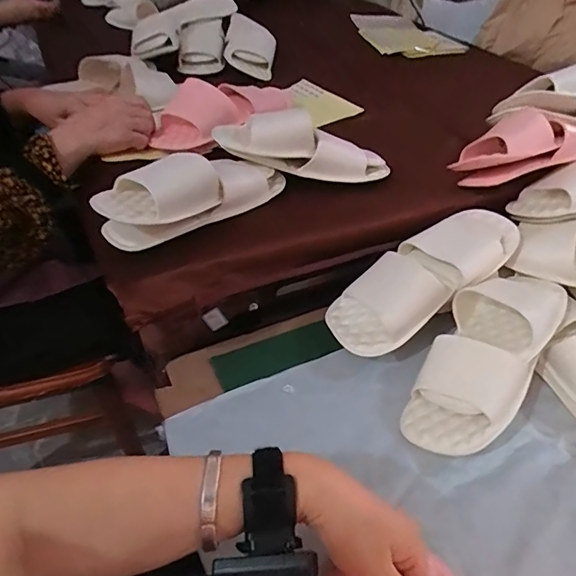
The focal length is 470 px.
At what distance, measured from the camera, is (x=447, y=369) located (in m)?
0.460

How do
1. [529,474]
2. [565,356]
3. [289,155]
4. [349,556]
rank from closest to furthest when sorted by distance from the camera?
1. [349,556]
2. [529,474]
3. [565,356]
4. [289,155]

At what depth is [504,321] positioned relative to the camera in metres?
0.537

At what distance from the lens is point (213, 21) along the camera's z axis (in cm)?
98.9

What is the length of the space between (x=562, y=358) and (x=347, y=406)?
0.234 metres

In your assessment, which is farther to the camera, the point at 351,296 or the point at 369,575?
the point at 351,296

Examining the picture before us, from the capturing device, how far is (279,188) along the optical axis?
0.595m

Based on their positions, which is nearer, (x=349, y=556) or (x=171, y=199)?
(x=349, y=556)

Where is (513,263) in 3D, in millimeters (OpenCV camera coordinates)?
(281, -31, 583)

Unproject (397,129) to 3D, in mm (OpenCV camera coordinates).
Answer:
(190, -274, 808)

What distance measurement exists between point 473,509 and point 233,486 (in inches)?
9.49

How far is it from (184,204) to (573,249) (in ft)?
1.501

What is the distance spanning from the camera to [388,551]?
318 mm

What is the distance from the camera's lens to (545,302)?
1.695 ft

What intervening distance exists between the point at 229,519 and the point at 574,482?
0.338 metres

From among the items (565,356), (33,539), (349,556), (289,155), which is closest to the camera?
(33,539)

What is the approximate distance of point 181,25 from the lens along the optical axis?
0.915 metres

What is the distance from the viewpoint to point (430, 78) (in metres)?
0.961

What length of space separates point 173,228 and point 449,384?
0.324 metres

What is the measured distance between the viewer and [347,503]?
31.7cm

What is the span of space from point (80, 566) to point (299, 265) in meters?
0.347

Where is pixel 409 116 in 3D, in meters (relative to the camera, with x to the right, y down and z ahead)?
(0.217, -0.307, 0.835)

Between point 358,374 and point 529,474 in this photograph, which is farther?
point 358,374
